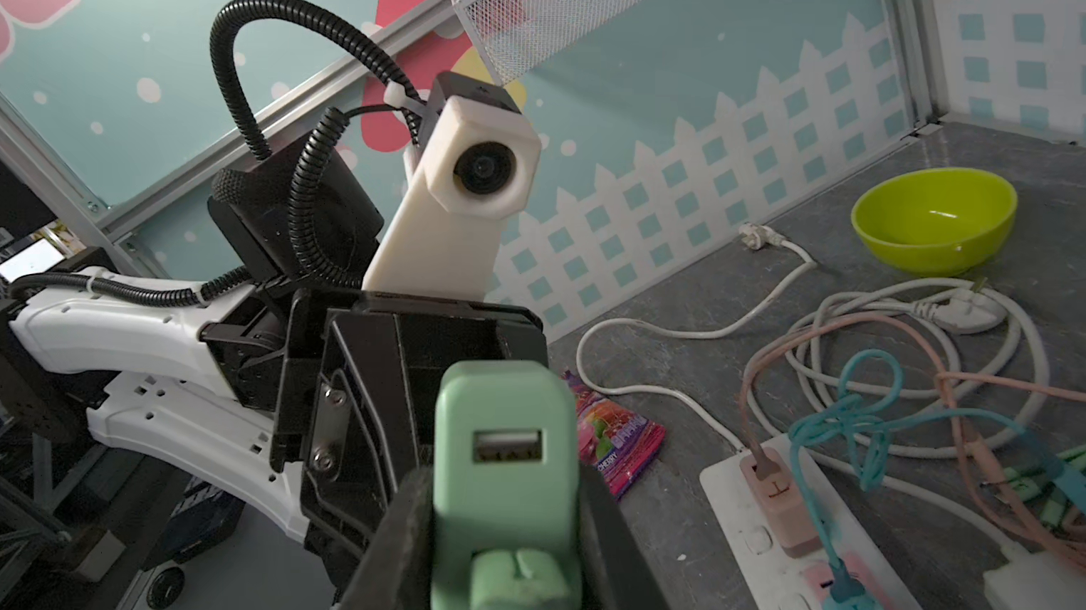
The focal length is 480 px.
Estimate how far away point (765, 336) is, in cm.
48.6
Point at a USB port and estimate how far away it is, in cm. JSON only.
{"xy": [506, 445], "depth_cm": 8.8}
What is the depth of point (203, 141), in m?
0.594
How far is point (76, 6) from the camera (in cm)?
53.3
